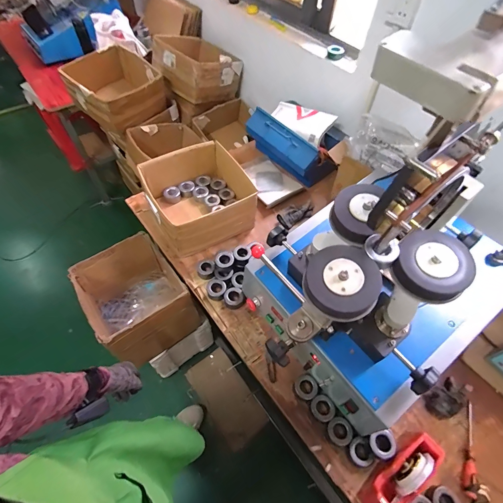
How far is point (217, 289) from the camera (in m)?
0.947
